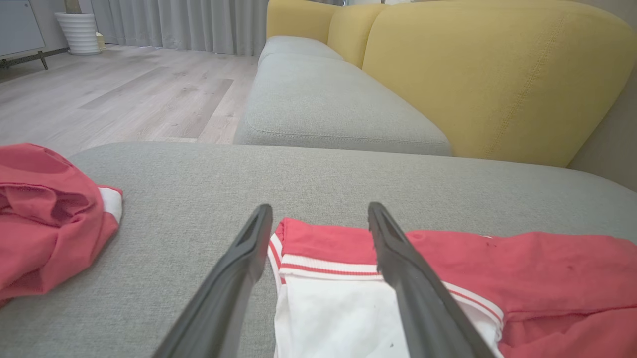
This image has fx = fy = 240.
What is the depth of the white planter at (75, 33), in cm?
223.7
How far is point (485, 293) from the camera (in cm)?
17.0
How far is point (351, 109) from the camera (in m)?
0.64
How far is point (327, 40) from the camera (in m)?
2.47
